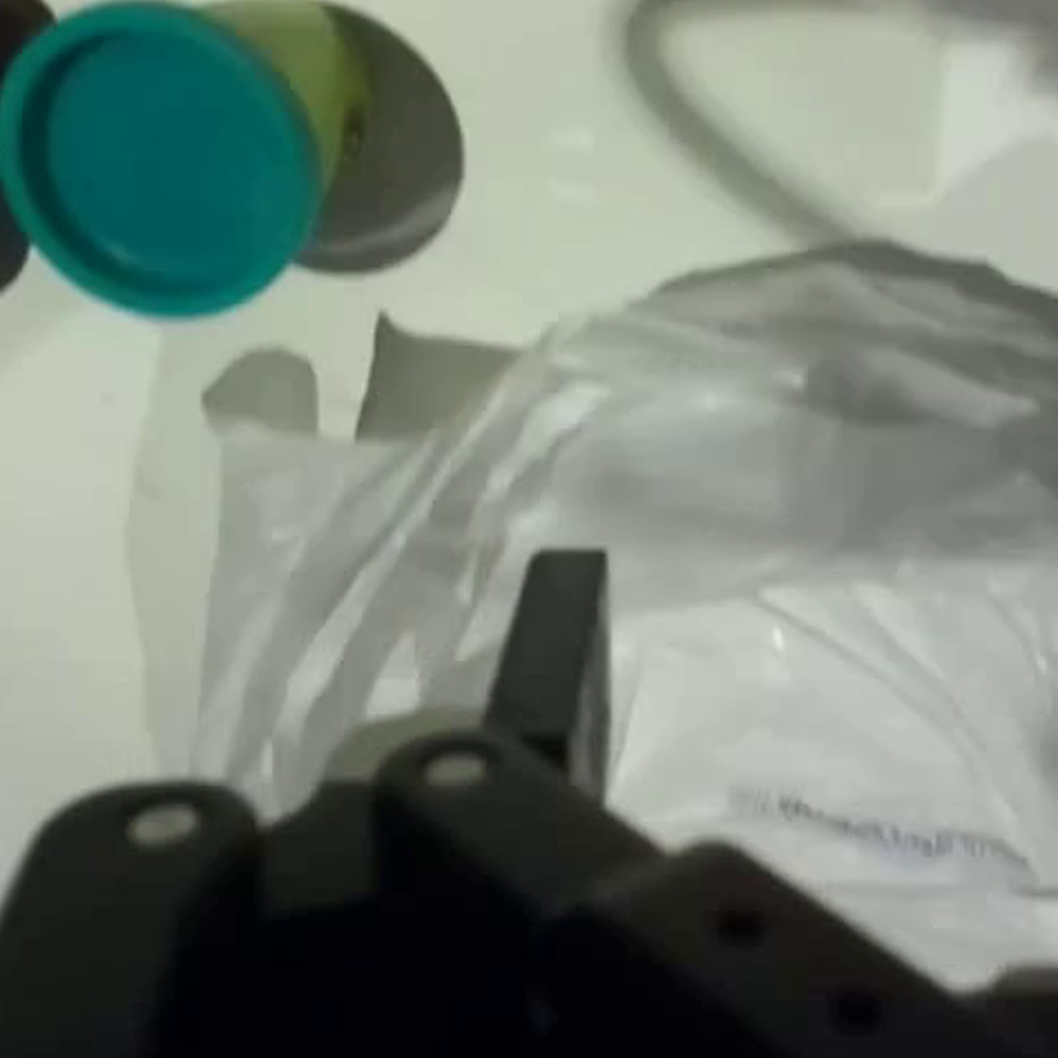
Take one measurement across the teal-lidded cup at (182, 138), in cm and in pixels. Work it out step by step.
True size ≈ 4.9 cm
Edges: (173, 2), (194, 316)
Apparent size = √((194 - 173)² + (316 - 2)²) = 315 px
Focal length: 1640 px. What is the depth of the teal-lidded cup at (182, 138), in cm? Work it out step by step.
Distance = focal length × true size / apparent size = 1640 × 4.9 / 315 = 25.5 cm
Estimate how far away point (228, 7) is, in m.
0.281
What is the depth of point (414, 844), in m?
0.108
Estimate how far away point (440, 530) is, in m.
0.283
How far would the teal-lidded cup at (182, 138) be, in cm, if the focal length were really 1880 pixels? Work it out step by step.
Distance = focal length × true size / apparent size = 1880 × 4.9 / 315 = 29.2 cm
